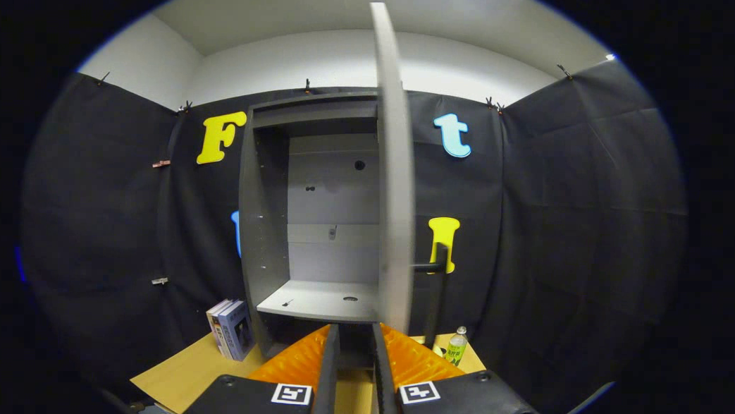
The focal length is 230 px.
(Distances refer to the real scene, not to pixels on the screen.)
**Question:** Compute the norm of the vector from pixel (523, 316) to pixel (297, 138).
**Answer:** That's roughly 50.1in.

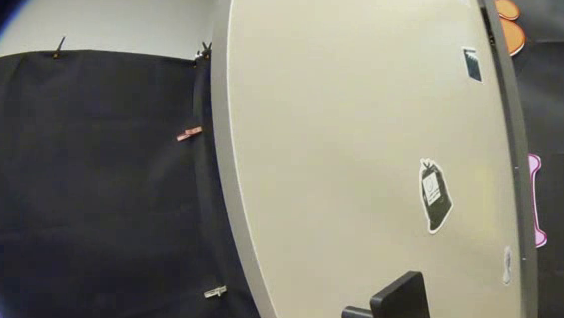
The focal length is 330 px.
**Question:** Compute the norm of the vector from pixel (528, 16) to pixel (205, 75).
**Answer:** That's roughly 47.4in.

